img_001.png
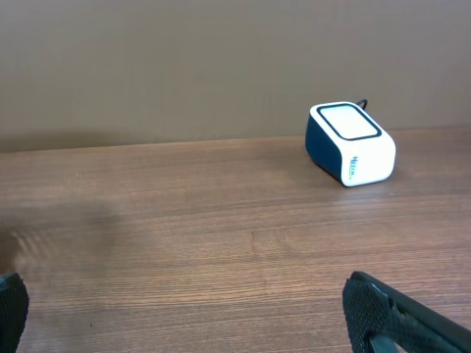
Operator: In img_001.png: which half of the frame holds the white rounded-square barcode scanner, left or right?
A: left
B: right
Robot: B
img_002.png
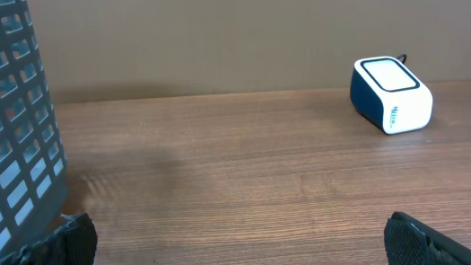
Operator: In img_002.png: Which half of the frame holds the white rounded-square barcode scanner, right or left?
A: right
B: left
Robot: A
